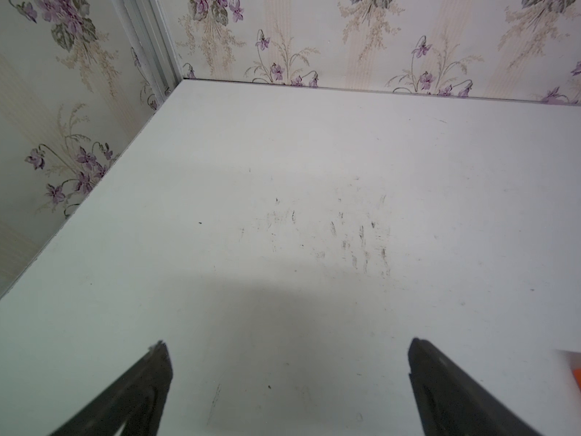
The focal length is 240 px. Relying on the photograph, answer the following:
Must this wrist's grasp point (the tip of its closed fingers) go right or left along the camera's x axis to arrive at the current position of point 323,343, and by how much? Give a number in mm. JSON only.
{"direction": "right", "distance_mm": 21}

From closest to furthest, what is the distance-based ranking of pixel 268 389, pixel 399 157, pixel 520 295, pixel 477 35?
1. pixel 268 389
2. pixel 520 295
3. pixel 399 157
4. pixel 477 35

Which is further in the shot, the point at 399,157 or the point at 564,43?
the point at 564,43

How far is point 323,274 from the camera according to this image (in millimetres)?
198

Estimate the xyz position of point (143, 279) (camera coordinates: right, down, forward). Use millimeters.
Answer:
(-120, 47, 203)

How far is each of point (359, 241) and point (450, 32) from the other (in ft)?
1.09

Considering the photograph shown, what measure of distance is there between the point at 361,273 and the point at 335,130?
0.18 meters

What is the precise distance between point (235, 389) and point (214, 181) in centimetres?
18.5

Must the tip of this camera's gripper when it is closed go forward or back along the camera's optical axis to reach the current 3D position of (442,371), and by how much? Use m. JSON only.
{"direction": "back", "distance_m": 0.019}

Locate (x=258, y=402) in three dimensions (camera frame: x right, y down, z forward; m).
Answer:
(-0.019, 0.105, 0.151)

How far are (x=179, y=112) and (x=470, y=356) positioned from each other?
16.08 inches

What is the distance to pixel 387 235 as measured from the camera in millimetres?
217

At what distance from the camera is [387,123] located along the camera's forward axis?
1.037ft

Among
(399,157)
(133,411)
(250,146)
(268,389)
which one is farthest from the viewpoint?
(250,146)

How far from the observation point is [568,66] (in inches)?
13.09

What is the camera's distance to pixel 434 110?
1.081ft

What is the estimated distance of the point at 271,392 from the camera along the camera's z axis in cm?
15.3

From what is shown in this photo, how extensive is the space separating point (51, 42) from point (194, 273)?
1.001 ft

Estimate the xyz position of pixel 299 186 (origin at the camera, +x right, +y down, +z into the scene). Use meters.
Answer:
(0.010, -0.032, 0.256)

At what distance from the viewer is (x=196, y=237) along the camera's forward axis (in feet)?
0.74

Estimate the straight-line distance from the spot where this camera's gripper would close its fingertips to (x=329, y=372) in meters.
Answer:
0.08

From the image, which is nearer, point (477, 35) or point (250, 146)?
point (250, 146)

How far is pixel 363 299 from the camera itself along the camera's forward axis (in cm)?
18.4

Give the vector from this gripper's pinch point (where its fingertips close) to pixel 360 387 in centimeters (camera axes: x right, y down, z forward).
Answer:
(4.2, 4.9, 5.6)

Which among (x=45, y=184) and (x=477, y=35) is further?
(x=477, y=35)

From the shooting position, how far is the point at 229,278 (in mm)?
200

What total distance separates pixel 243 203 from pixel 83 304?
14.8 cm
